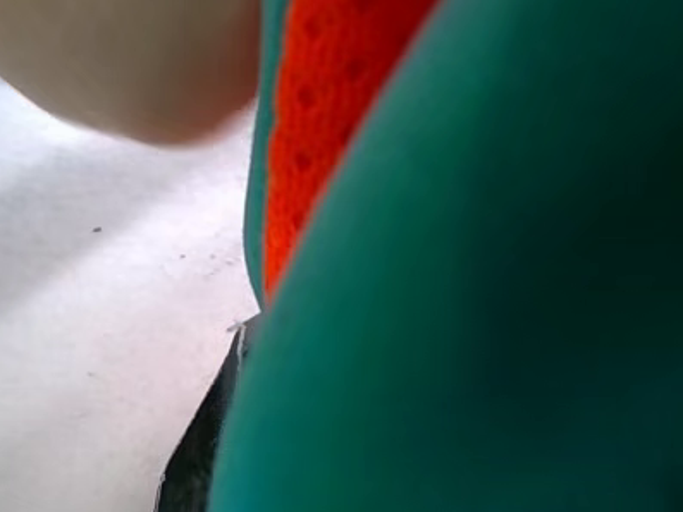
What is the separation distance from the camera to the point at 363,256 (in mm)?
59

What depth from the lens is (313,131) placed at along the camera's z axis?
0.066m

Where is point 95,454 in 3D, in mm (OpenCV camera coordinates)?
(-88, 72, 236)

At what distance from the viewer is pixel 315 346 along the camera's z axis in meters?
0.061

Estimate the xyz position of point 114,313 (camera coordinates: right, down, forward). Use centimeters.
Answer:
(-9.5, 2.4, 27.6)

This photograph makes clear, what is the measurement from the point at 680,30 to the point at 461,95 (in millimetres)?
17

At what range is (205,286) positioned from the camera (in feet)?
0.932

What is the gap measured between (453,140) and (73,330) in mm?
248

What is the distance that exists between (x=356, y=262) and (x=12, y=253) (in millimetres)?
286

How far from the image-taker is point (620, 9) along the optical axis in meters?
0.056

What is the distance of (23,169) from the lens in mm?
340

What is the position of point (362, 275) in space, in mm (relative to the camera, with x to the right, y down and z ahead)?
(2, 2, 59)

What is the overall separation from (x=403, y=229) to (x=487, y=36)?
17mm

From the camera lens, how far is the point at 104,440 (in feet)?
0.785

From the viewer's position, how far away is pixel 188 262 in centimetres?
29.3

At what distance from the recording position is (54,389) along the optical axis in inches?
9.98
